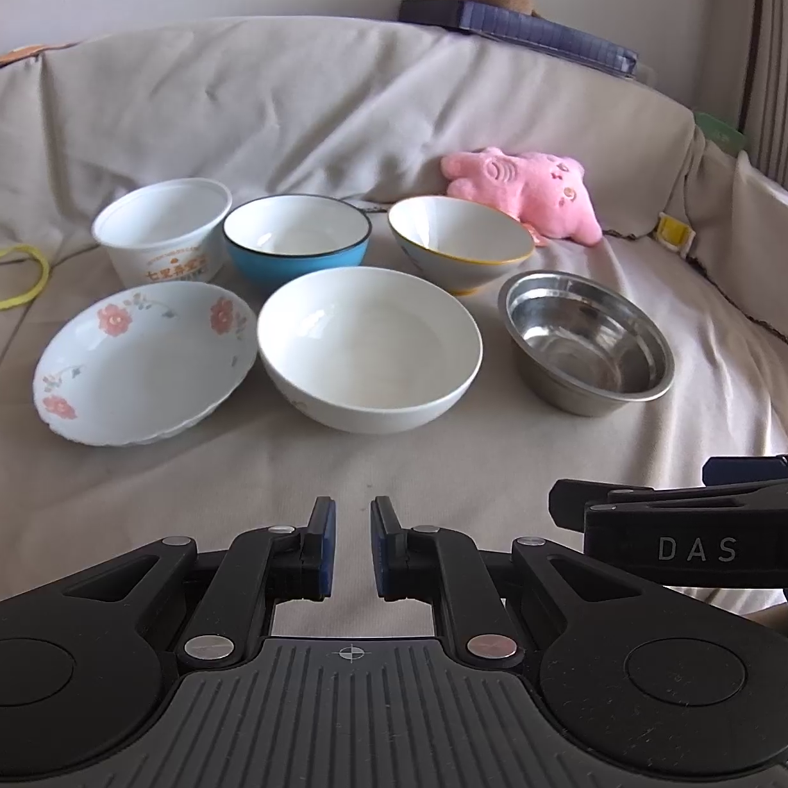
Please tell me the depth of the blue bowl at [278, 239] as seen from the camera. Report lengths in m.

It's roughly 0.480 m from the lens.

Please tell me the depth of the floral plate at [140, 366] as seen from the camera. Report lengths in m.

It's roughly 0.381 m from the lens.

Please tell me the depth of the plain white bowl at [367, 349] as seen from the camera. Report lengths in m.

It's roughly 0.402 m from the lens.

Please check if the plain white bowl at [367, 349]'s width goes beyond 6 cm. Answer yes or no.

yes

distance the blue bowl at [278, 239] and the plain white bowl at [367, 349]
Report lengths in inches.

Somewhere around 6.7 in.

